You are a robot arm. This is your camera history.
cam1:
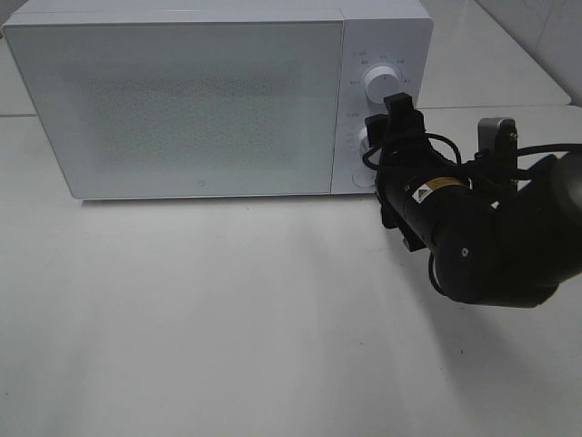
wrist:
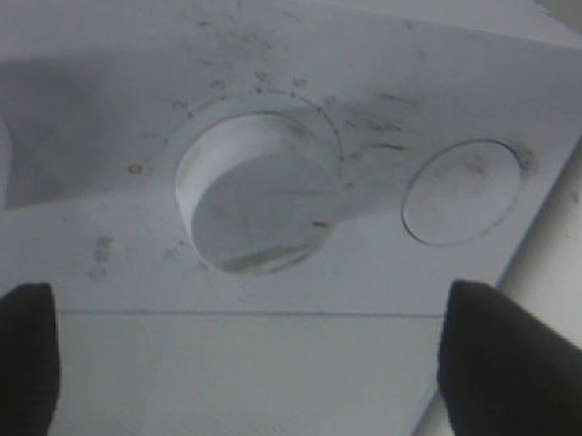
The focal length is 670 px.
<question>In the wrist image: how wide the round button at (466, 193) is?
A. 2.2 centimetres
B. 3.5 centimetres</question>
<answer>B. 3.5 centimetres</answer>
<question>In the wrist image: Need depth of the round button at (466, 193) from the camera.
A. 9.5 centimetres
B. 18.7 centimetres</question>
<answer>B. 18.7 centimetres</answer>
